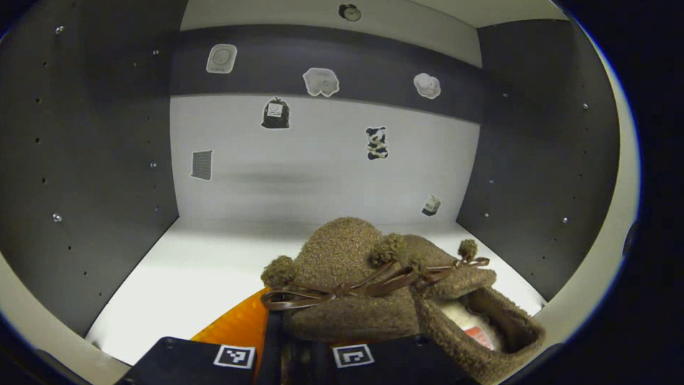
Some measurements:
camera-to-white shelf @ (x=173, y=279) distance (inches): 6.9
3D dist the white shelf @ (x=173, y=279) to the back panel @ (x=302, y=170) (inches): 8.9
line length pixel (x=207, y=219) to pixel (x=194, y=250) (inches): 3.4
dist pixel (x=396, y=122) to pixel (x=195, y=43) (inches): 11.9
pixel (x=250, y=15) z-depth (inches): 7.4
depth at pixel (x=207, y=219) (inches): 12.0
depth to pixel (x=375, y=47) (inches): 9.9
